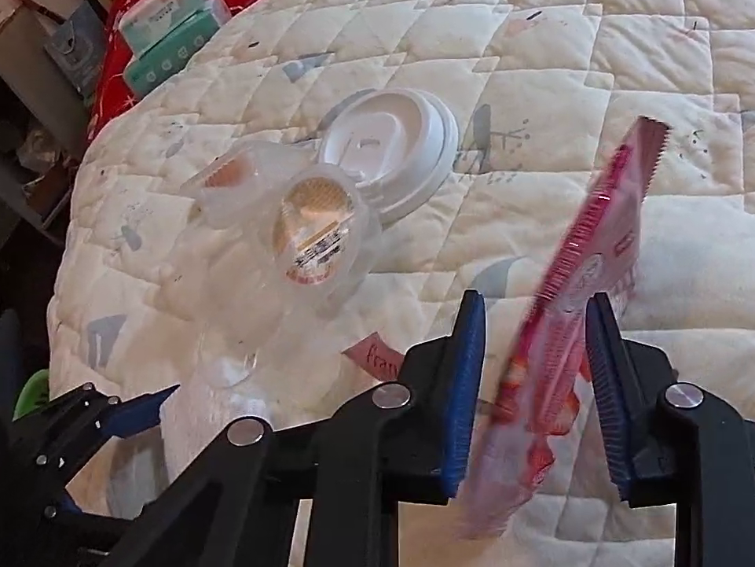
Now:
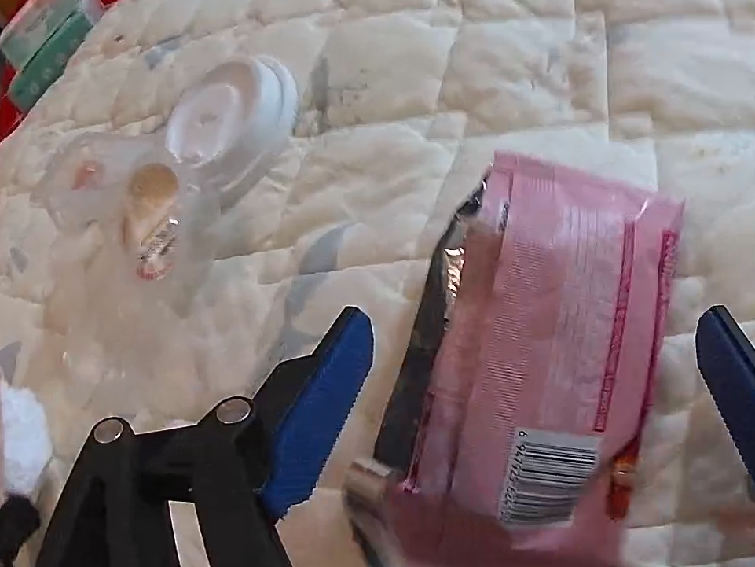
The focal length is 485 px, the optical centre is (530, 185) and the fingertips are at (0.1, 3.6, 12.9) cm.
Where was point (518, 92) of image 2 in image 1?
[668, 160]
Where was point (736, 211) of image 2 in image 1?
out of view
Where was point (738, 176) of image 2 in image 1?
out of view
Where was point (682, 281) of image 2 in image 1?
out of view
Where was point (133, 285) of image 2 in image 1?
[275, 285]
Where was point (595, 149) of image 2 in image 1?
[734, 218]
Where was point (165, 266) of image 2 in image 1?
[323, 273]
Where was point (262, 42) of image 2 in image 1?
[416, 76]
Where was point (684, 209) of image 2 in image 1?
out of view
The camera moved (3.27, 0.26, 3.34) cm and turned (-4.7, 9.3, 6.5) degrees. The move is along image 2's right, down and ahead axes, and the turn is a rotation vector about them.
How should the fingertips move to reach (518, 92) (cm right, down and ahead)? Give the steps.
Match in image 1: (668, 160)
Lens distortion: too large to triangulate
Estimated depth ≈ 21.1 cm
Right of the camera = (x - centre x) × depth / focal length = (518 - 530) × 21.1 / 485 = -0.5 cm
Down from the camera = (y - centre y) × depth / focal length = (92 - 185) × 21.1 / 485 = -4.0 cm
Offset = (right, down, depth) - fingertips = (-0.5, -4.0, 21.1) - (0.1, 3.6, 12.9) = (-0.6, -7.6, 8.2) cm
Would the fingertips close on that exact spot? no
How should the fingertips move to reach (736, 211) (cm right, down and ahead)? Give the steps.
Match in image 1: out of view, so can't triangulate
Estimated depth ≈ 15.3 cm
Right of the camera ≈ 7.0 cm
Down from the camera ≈ 0.9 cm
Offset = (right, down, depth) - fingertips = (7.0, 0.9, 15.3) - (0.1, 3.6, 12.9) = (6.9, -2.7, 2.4) cm
Would the fingertips close on that exact spot? no
